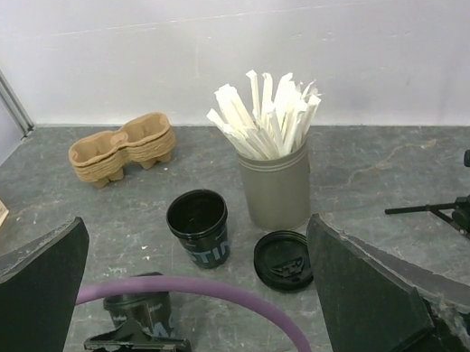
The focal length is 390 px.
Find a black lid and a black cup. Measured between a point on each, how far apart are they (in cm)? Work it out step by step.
Black lid: pixel (280, 253), depth ≈ 57.8 cm
Black cup: pixel (198, 212), depth ≈ 60.8 cm
Difference in the image plane ≈ 13.5 cm
Depth difference = 60.8 − 57.8 = 3.0 cm
Total distance = √(difference in the image plane² + depth difference²) = √(13.5² + 3.0²) = 13.8 cm
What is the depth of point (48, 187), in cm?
86.9
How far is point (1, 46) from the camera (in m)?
0.967
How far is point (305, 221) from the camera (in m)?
0.642
